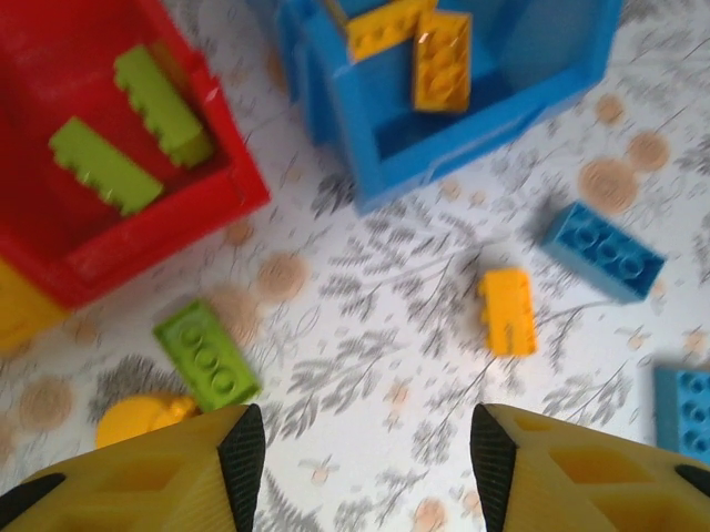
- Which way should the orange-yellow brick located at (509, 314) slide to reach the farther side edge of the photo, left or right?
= left
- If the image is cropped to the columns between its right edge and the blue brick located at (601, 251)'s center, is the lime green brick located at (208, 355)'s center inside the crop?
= no
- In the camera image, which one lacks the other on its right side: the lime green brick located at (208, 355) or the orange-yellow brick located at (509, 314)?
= the orange-yellow brick
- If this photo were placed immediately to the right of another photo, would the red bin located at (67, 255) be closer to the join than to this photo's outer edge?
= yes
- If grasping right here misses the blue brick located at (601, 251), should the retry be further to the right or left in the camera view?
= right
